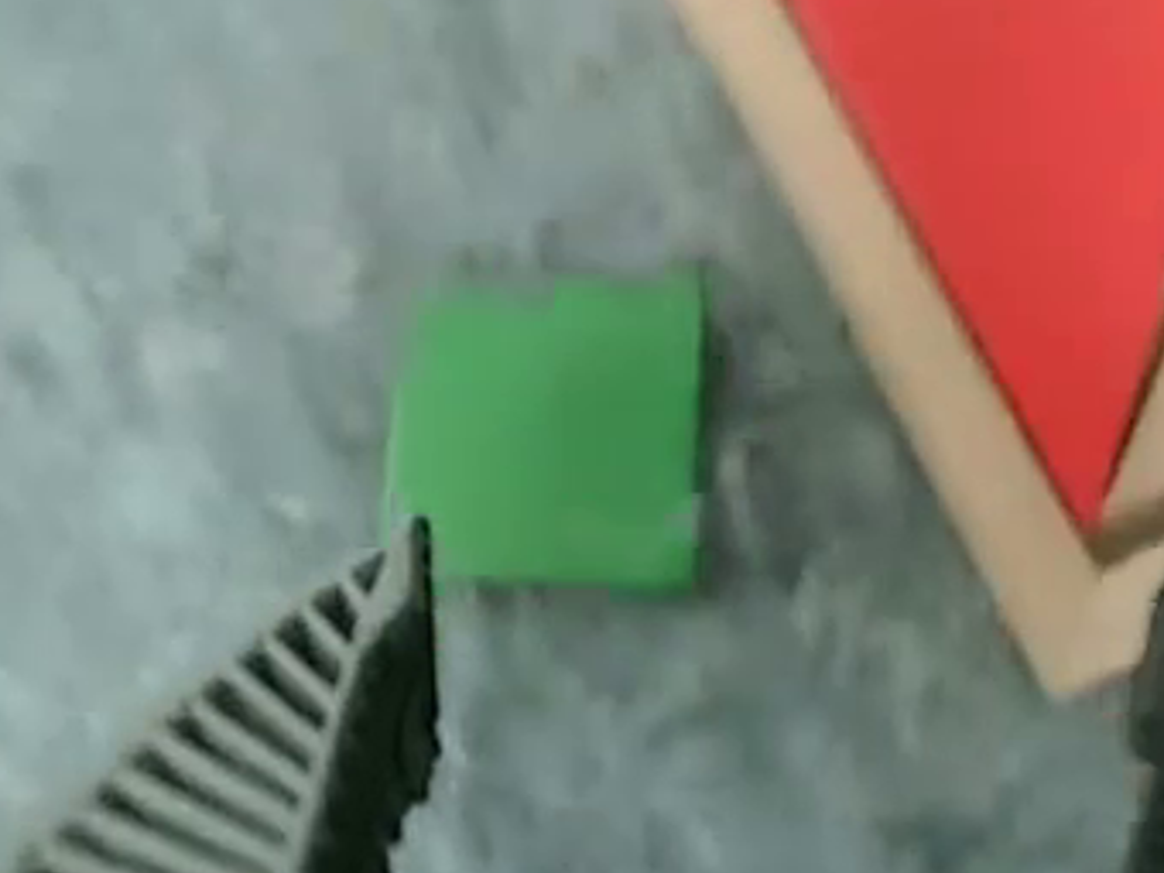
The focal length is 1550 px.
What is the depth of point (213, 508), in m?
0.172
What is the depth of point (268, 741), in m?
0.097
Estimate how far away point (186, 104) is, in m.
0.178
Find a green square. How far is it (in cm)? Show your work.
Pixel: (552, 436)
Opposite edges: (390, 415), (711, 432)
Apparent size = √((711 − 390)² + (432 − 415)²) = 321 px
Physical size ≈ 3.4 cm
Distance from the camera = focal length × physical size / apparent size = 1550 × 3.4 / 321 = 16.4 cm
